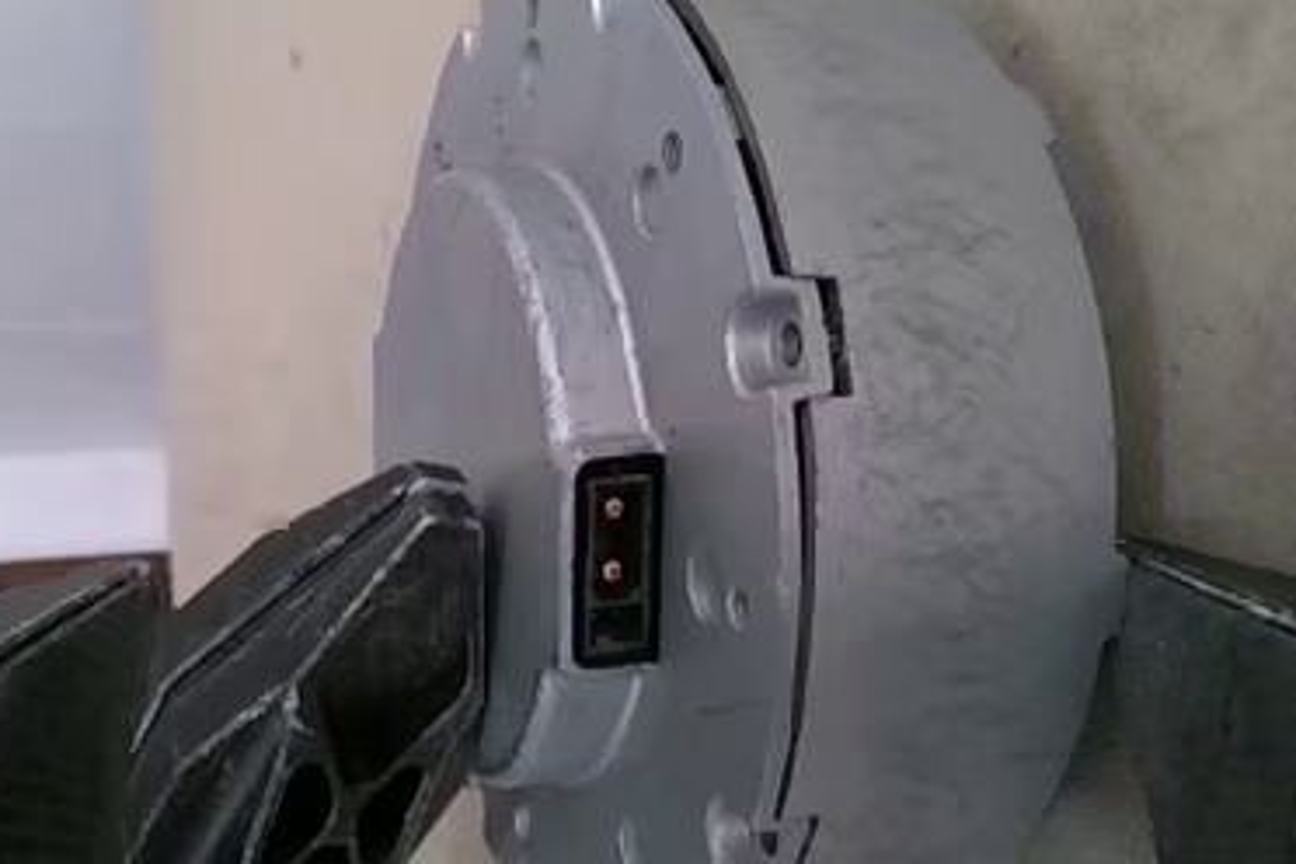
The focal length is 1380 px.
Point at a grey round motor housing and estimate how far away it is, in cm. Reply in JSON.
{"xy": [740, 318], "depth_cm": 9.2}
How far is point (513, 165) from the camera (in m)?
0.12
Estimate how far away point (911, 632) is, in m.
0.09
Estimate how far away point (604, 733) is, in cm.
11.2
